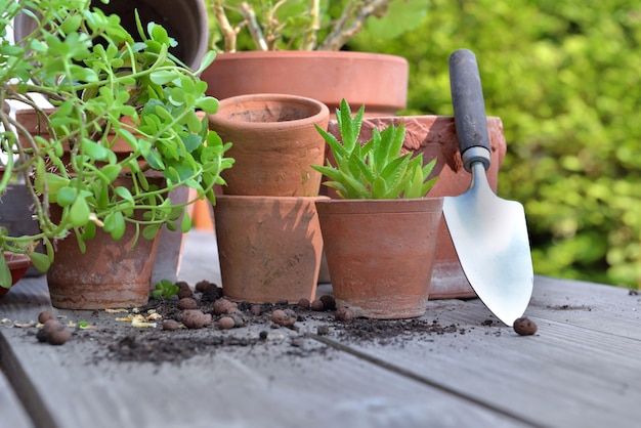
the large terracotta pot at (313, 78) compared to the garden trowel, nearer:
The garden trowel.
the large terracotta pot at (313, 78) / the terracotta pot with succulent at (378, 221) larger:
The large terracotta pot.
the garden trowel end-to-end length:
0.273m.
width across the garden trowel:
0.077m.
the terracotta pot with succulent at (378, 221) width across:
0.115m.
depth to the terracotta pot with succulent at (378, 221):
1.067m.
